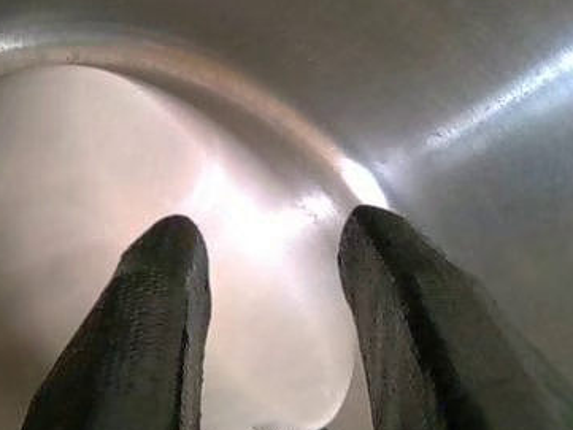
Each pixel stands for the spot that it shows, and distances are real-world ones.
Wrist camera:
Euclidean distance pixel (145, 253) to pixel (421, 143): 27.0cm.
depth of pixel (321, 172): 32.7cm.
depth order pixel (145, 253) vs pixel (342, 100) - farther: Pixel (342, 100).
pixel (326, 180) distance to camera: 32.8cm.
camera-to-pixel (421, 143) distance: 33.4cm.
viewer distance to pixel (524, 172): 32.3cm.
